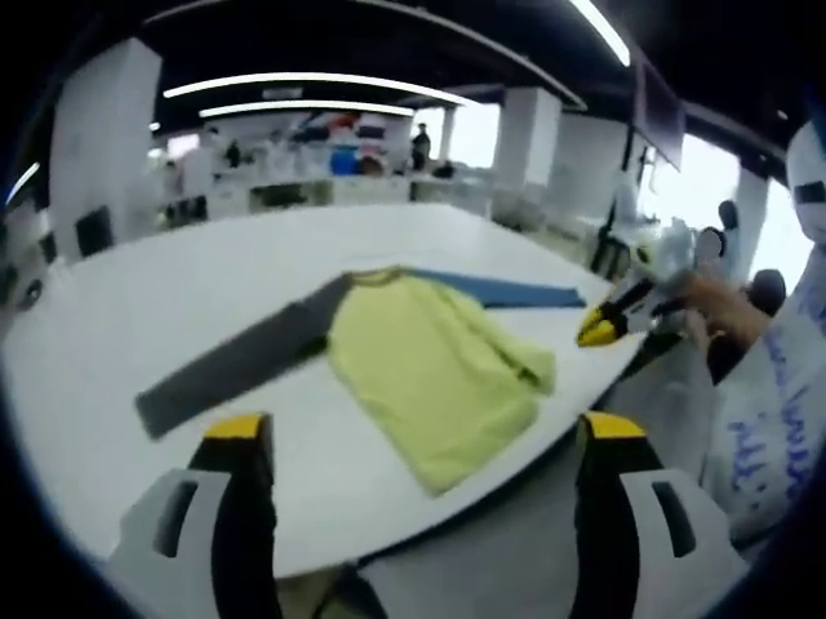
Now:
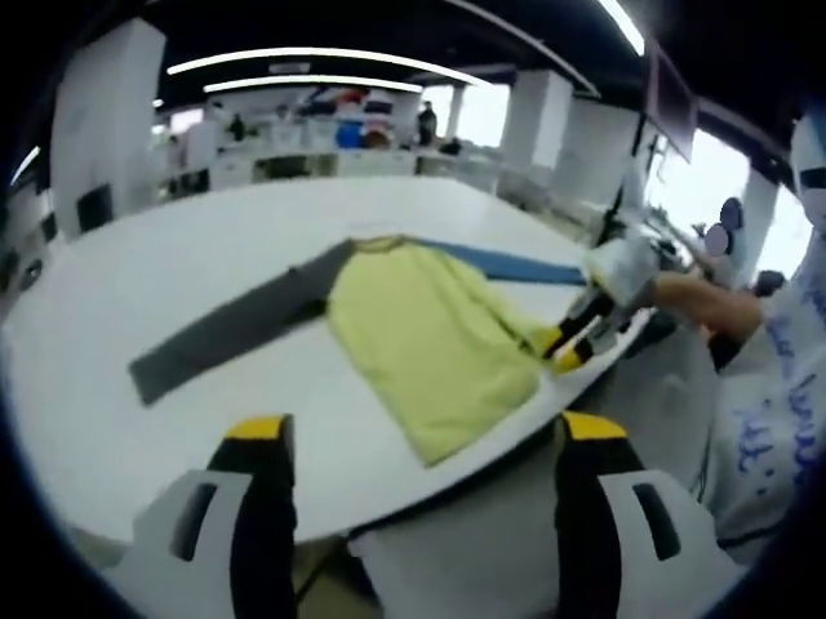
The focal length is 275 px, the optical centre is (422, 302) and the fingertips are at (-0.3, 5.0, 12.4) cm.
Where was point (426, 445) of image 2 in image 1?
[430, 477]
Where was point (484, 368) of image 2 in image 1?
[484, 399]
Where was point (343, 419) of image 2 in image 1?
[348, 454]
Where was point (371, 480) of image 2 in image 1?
[378, 511]
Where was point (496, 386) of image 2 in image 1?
[496, 417]
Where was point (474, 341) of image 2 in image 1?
[473, 372]
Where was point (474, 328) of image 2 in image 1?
[473, 359]
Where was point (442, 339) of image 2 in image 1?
[441, 372]
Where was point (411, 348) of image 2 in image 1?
[411, 383]
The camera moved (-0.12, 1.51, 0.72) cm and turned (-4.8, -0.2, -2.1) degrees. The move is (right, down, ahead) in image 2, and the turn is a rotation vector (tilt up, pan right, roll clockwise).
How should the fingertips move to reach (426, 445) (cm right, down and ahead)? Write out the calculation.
In image 1: (430, 477)
Lens distortion: too large to triangulate
Depth ≈ 23.1 cm
Right of the camera ≈ 0.3 cm
Down from the camera ≈ 13.3 cm
Offset = (right, down, depth) − fingertips = (0.3, 13.3, 23.1) − (-0.3, 5.0, 12.4) = (0.6, 8.3, 10.7) cm
If I closed now, would that point be between the fingertips? no
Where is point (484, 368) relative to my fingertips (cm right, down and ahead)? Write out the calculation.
In image 1: (484, 399)
Lens distortion: small
Without the rotation = (484, 399) rotated by (4.8, 0.2, 2.1) degrees = (480, 376)
Disparity in y = 376 − 368 = 8 px, too small to triangulate
Depth ≈ 32.3 cm
Right of the camera ≈ 7.6 cm
Down from the camera ≈ 8.0 cm
Offset = (right, down, depth) − fingertips = (7.6, 8.0, 32.3) − (-0.3, 5.0, 12.4) = (7.9, 3.0, 19.9) cm
If I closed now, would that point be between the fingertips? no
